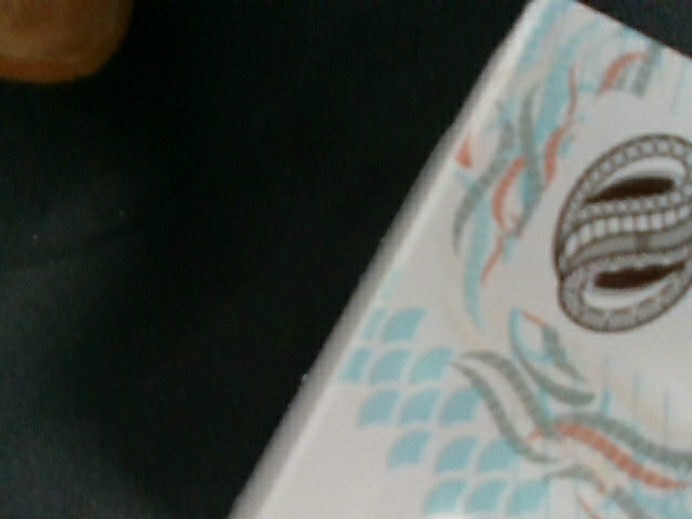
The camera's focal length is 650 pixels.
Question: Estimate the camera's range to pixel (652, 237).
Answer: ~6.2 centimetres

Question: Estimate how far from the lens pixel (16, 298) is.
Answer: ~15.9 centimetres

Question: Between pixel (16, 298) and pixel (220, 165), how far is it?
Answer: ~5.8 centimetres

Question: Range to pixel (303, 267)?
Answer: ~15.7 centimetres

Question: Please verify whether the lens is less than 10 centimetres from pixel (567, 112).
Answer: Yes

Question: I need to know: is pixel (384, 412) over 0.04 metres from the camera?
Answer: Yes

